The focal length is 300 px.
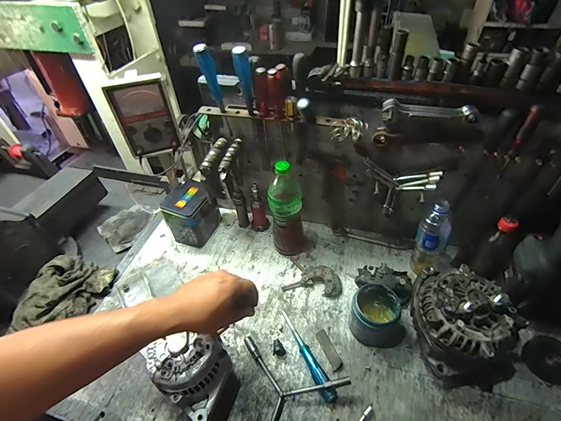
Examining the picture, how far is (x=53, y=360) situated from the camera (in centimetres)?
35.1

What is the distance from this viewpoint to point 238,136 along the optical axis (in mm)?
721

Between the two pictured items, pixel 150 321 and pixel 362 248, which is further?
pixel 362 248

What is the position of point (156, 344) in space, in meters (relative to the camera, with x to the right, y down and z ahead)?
(-0.201, 0.218, 0.496)

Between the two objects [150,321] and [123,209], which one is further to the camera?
[123,209]

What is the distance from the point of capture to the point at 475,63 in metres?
0.492

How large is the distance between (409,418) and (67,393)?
53.9 centimetres

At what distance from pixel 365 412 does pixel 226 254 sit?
0.479 metres

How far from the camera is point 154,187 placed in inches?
42.57

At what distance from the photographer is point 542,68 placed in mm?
466

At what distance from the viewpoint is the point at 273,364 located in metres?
0.617

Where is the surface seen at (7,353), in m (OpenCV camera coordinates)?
(-0.292, 0.153, 0.328)

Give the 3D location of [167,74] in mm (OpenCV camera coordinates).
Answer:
(-471, -565, 1261)

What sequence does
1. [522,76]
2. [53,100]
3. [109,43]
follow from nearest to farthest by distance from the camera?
[522,76]
[109,43]
[53,100]

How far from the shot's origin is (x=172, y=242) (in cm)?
84.9

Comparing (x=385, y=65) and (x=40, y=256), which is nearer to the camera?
(x=385, y=65)

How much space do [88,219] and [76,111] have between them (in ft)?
1.883

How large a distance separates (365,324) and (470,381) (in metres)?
0.223

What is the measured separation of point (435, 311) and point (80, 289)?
0.771 metres

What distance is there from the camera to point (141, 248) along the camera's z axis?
85.6 centimetres

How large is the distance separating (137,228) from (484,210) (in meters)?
0.946

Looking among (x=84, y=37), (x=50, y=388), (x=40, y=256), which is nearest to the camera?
(x=50, y=388)

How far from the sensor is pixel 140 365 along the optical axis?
629 mm
